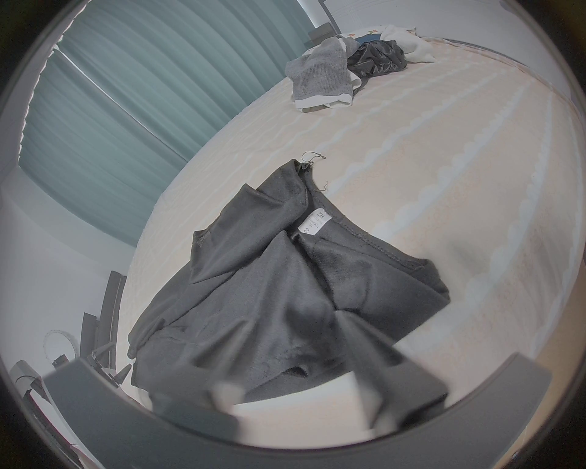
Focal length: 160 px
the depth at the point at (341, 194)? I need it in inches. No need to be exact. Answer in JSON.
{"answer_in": 6}

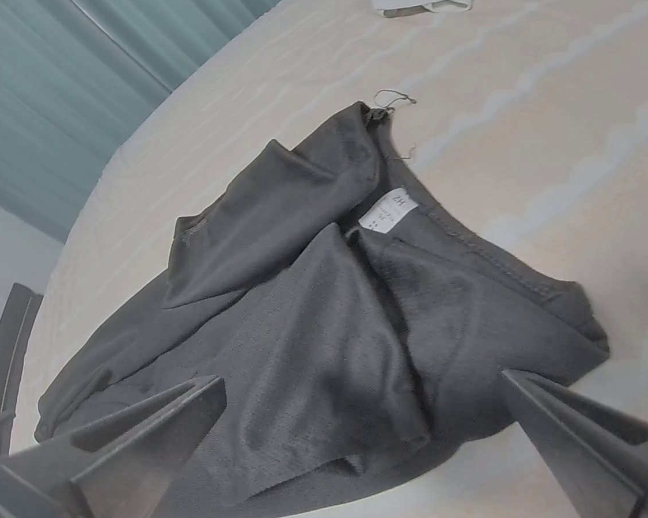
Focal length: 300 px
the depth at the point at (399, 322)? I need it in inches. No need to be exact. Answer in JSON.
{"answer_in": 5}

